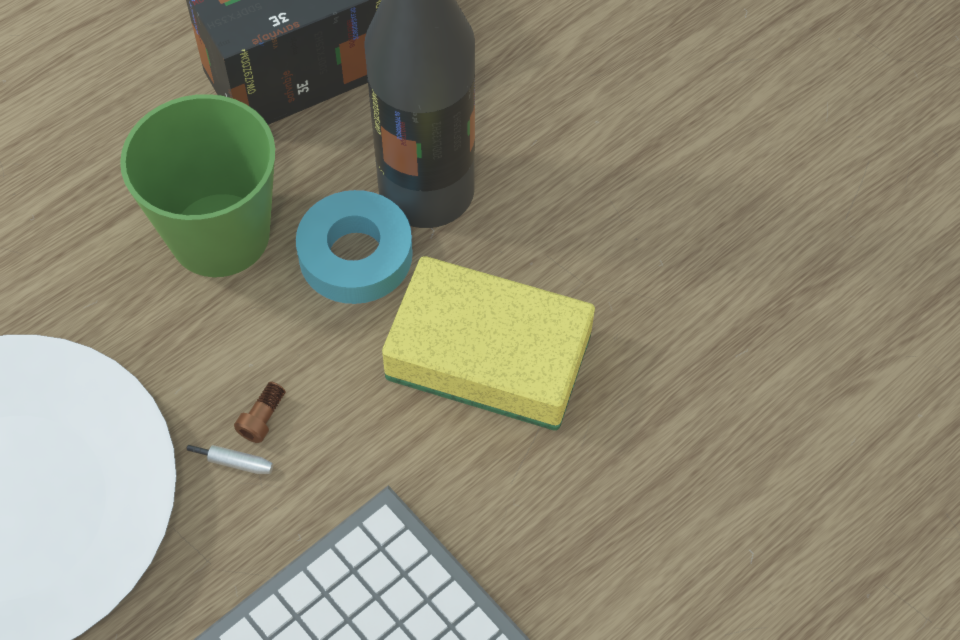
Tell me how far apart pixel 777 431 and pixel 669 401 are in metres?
0.063

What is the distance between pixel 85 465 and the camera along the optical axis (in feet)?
2.653

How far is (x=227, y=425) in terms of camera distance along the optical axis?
82.6 cm

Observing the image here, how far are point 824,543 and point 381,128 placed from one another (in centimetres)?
33.7

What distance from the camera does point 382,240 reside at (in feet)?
2.838

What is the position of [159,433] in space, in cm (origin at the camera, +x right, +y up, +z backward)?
(-17.6, -6.2, -79.8)

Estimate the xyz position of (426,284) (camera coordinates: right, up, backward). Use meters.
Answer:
(-0.031, 0.020, -0.832)

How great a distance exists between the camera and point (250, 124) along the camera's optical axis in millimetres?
839

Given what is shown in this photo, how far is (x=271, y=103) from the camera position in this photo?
91.4cm

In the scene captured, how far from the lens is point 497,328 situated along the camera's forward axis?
2.686ft

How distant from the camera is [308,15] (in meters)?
0.875

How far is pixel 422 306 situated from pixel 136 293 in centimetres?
17.8

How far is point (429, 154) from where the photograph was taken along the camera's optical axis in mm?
826

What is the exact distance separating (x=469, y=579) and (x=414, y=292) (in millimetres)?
168

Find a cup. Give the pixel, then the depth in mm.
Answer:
[204, 177], 885 mm

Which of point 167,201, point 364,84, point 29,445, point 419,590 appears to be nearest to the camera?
point 419,590

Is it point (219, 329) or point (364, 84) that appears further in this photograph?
point (364, 84)

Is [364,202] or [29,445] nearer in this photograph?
[29,445]

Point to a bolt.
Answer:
(260, 414)
